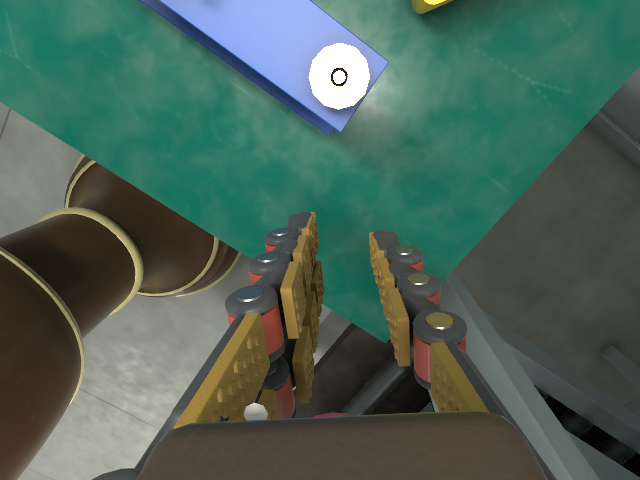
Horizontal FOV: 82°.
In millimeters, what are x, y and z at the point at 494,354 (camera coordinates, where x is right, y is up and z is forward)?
(179, -117, 378)

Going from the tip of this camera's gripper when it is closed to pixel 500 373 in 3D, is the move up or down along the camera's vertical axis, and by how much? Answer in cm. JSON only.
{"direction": "down", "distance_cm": 11.6}

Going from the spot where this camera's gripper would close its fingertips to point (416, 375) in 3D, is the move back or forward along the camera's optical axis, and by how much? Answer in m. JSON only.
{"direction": "back", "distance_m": 0.058}

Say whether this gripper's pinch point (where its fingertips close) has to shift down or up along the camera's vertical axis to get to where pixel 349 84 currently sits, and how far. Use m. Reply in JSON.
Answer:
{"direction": "up", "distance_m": 0.090}

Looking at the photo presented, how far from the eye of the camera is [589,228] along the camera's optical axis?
1201 millimetres

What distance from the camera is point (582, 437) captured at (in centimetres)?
78.9

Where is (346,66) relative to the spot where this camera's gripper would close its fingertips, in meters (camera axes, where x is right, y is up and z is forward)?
(0.001, 0.097, 0.011)

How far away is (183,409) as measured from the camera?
6.8 centimetres

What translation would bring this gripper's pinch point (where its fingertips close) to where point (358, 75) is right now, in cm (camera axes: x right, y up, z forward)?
(0.7, 9.3, 1.3)

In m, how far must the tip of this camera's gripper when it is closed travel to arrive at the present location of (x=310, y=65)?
0.111

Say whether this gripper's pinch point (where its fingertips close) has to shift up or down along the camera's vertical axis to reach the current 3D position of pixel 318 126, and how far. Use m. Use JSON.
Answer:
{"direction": "up", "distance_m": 0.122}

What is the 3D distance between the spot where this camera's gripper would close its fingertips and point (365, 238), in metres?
0.235

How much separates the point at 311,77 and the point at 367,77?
0.090 ft

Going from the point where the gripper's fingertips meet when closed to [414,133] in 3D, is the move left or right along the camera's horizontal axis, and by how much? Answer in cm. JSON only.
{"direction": "right", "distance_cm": 8.1}

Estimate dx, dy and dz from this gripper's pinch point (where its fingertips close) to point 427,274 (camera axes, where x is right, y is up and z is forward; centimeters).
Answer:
(2.7, 0.0, -3.6)

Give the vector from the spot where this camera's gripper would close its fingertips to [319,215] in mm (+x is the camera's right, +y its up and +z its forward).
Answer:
(-12, 39, 225)

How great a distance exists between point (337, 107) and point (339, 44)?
28 mm

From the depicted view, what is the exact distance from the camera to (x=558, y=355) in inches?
54.10

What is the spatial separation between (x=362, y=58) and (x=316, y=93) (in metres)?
0.027

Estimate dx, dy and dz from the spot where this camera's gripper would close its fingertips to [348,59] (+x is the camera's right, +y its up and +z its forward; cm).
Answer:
(0.2, 10.0, 1.0)
